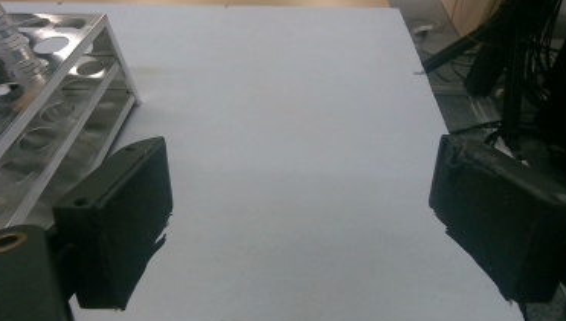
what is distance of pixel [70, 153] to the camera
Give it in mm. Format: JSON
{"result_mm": 212}

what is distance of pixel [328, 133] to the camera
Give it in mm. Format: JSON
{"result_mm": 244}

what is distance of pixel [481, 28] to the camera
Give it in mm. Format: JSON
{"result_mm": 1206}

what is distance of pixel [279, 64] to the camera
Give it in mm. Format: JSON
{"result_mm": 303}

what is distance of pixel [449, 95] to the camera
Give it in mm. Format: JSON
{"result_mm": 1393}

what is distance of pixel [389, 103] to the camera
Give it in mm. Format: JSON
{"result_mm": 264}

